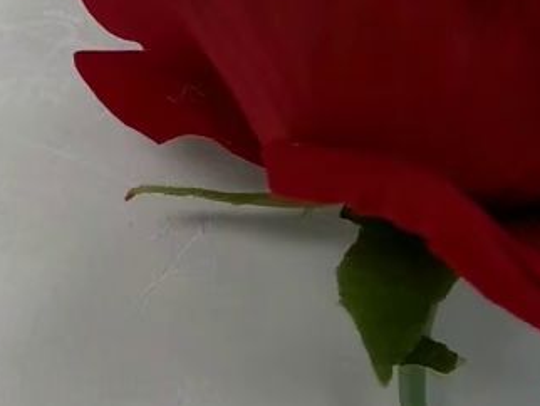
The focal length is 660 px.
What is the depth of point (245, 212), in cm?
11.6
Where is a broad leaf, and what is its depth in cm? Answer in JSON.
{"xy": [393, 289], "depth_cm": 7.6}
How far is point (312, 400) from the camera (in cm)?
12.1
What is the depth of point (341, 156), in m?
0.067
